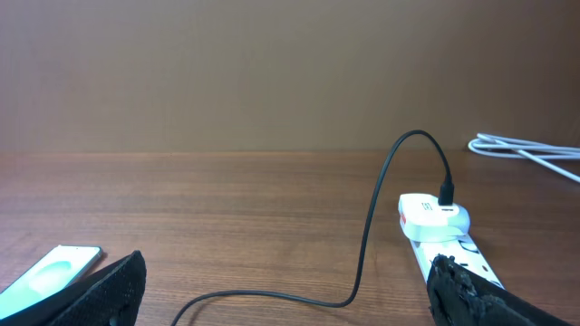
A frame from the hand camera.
Could you check if the surface at (406, 273) is closer to the camera than 0.14 m? Yes or no? -> No.
What is the distance between the camera and the surface at (533, 189), in m? -> 0.459 m.
Depth to the surface at (423, 279), please. Report lengths in m. -> 0.315 m.
Distance of the surface at (504, 253) from the lens, in m? -> 0.343 m.
I'm wondering how far the surface at (406, 273) is from the surface at (373, 64). Report lengths in m. -> 0.391 m.
What's the depth to the surface at (373, 64), in m? -> 0.560 m.
Tell which is farther away: the surface at (458, 175) or the surface at (404, 248). -> The surface at (458, 175).
what's the real distance the surface at (504, 253) to the surface at (404, 248)
Report lengths in m. -> 0.113 m.
